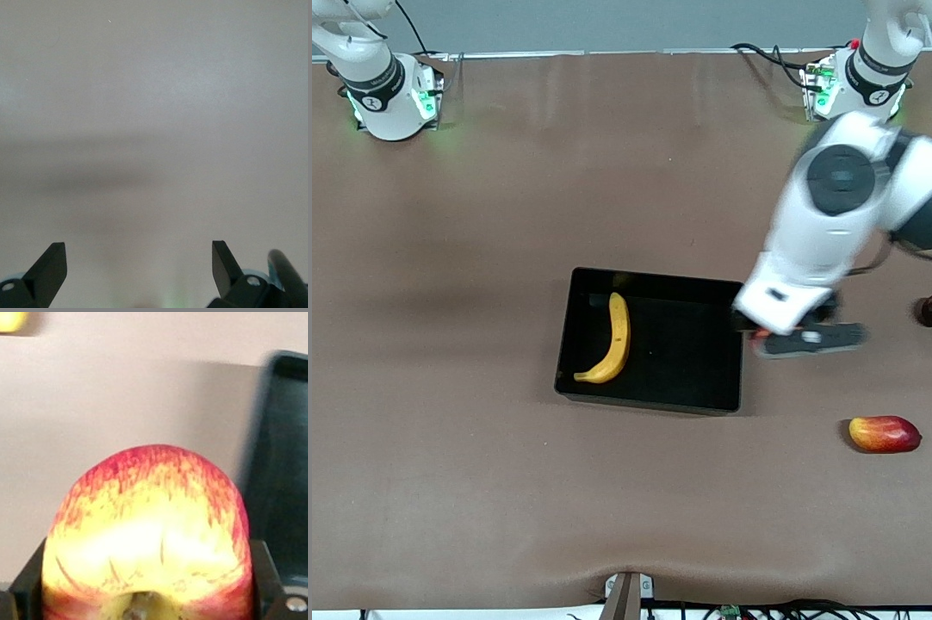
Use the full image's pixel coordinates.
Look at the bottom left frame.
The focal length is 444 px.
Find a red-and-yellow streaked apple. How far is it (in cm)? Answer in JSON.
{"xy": [146, 549], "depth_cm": 11.9}
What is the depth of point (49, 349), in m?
0.419
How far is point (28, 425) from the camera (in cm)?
42.6
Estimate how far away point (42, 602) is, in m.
0.132
